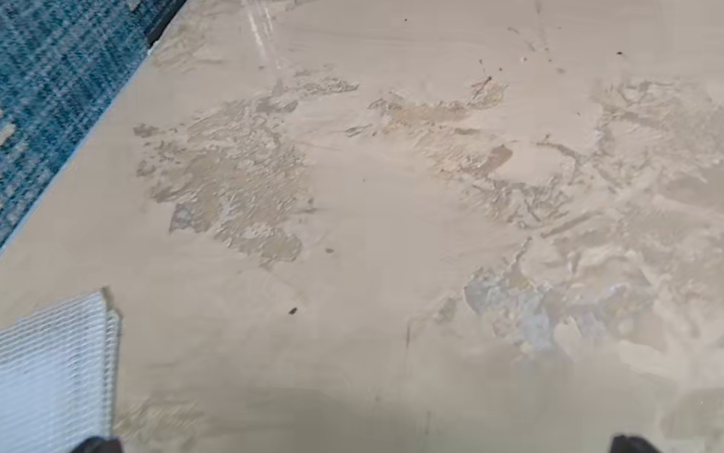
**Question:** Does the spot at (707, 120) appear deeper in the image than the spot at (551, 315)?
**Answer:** yep

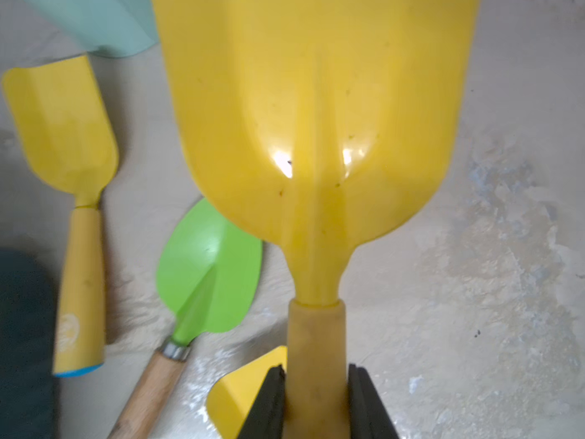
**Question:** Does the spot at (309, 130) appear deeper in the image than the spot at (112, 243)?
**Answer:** nope

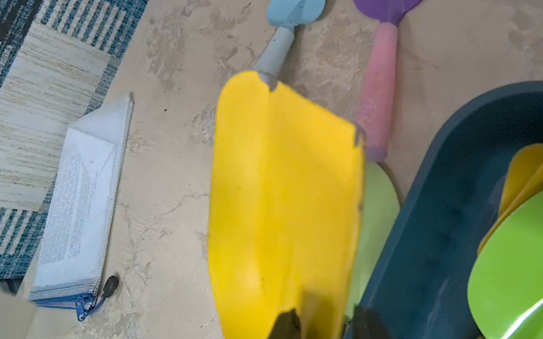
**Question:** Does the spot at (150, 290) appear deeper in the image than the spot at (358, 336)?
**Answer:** yep

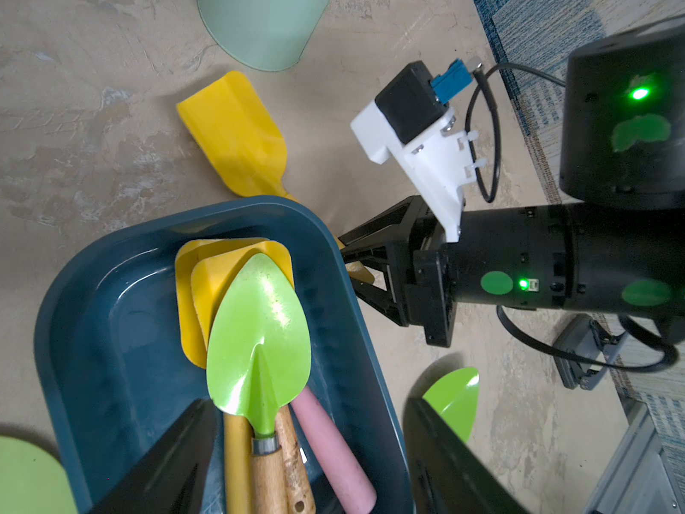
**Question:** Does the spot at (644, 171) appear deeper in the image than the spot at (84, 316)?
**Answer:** nope

